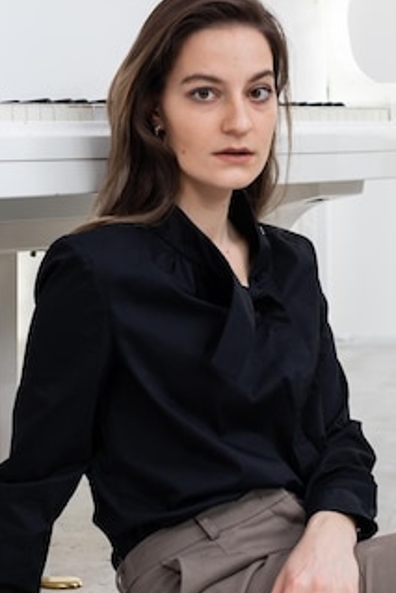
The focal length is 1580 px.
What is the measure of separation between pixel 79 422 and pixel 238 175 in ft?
1.10

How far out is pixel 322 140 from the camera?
247 centimetres

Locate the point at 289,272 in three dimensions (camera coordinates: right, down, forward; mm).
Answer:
(110, -29, 1908)

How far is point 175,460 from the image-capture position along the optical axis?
1763 mm

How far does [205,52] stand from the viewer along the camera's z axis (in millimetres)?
1816

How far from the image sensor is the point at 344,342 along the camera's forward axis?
5.74m

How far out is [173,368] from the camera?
5.76 ft

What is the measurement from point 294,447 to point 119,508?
0.22 meters

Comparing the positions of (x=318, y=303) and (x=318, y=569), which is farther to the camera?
(x=318, y=303)

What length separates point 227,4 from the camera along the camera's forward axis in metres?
1.84

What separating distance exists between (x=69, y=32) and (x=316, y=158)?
431 mm

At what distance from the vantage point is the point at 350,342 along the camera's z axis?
5.72 m

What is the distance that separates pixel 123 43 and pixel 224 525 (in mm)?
1040

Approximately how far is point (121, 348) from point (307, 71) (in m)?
1.33

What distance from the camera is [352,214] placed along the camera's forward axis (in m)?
5.73

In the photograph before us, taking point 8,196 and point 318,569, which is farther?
point 8,196

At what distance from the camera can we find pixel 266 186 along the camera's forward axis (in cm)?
197

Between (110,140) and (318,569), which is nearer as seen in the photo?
(318,569)

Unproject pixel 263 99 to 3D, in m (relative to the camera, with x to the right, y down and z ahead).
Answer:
(0.08, -0.23, 1.85)

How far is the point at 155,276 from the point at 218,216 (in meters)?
0.16

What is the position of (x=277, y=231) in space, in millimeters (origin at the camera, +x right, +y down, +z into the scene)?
(100, -81, 1982)
